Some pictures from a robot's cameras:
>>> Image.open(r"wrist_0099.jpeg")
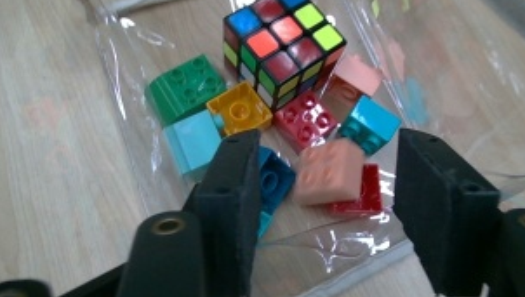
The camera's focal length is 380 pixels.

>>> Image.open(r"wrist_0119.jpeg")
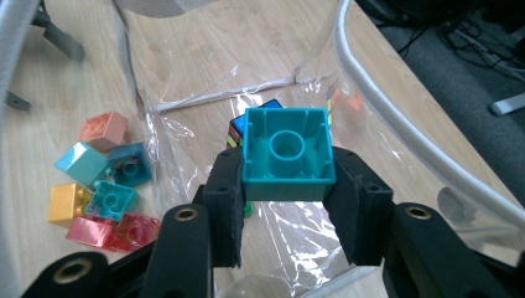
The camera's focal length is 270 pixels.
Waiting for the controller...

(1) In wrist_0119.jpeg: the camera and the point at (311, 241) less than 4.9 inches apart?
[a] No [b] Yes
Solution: [a]
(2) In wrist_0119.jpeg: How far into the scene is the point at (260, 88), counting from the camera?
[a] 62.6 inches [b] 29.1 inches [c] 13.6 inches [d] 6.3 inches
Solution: [c]
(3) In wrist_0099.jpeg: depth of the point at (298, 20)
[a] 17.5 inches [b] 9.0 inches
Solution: [b]
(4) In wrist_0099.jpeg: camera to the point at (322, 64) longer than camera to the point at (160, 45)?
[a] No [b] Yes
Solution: [a]
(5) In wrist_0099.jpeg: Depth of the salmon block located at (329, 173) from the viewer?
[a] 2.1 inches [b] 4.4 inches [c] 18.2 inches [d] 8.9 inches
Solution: [d]
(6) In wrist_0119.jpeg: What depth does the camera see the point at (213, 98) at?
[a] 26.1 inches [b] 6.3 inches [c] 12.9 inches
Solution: [c]
